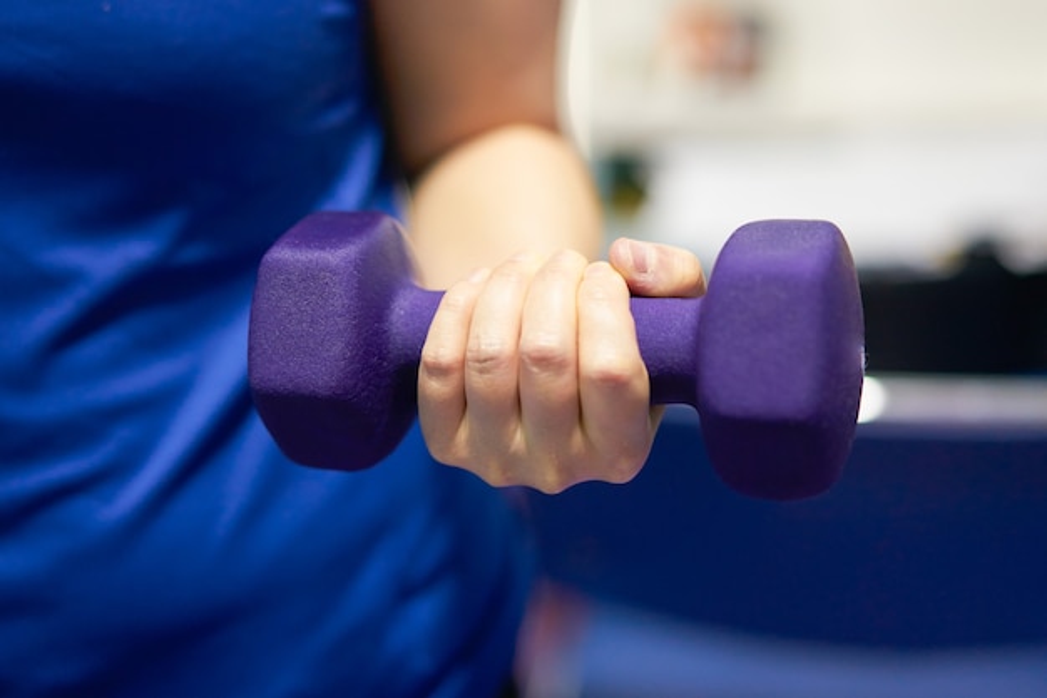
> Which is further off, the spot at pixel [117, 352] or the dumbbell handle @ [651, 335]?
the spot at pixel [117, 352]
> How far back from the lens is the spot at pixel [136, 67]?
approx. 565 millimetres
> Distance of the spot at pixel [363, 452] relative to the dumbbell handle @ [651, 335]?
approx. 117 millimetres
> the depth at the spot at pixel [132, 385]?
approx. 601 millimetres
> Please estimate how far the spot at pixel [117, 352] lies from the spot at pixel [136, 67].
approx. 114 millimetres
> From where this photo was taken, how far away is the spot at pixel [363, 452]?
approx. 539 millimetres
